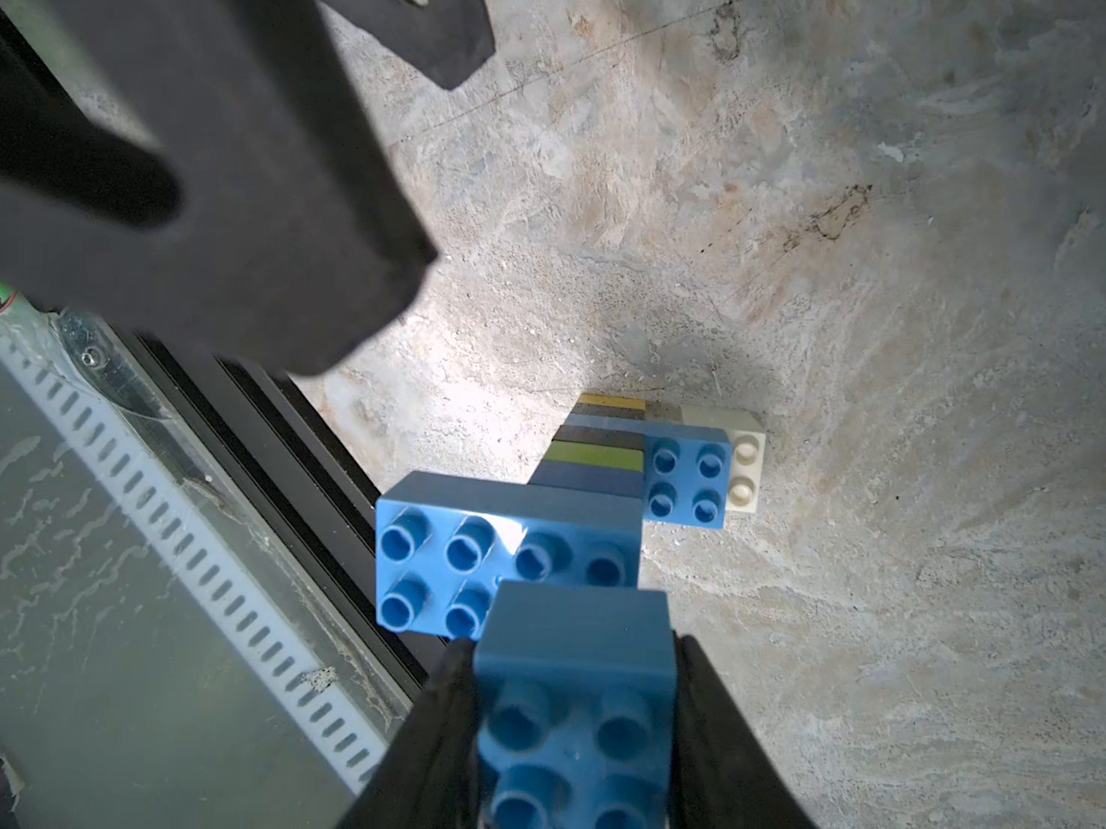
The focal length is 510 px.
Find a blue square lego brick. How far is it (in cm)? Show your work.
Position in the image: (573, 662)
Edges: (481, 702), (672, 712)
Size in pixels = sqrt((672 - 481)^2 + (712 - 702)^2) = 191 px
True size: about 3.0 cm
Distance from the camera = focal length * true size / size in pixels = 510 * 3.0 / 191 = 8.0 cm
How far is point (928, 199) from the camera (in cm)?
21.4
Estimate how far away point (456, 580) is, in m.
0.120
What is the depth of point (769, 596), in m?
0.254
